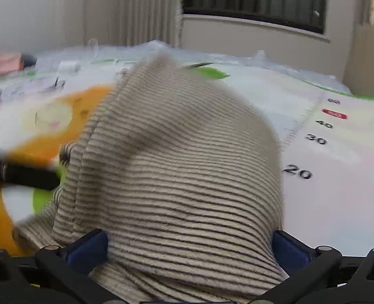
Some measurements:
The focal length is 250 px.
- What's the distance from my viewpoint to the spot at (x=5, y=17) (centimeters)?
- 114.4 cm
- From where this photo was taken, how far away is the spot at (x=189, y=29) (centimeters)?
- 204.0 cm
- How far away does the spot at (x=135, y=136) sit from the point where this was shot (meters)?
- 0.147 m
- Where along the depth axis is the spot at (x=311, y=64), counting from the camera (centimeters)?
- 173.9 cm
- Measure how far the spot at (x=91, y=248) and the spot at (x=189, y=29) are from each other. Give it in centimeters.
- 225.0 cm
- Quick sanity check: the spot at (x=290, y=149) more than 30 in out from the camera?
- No
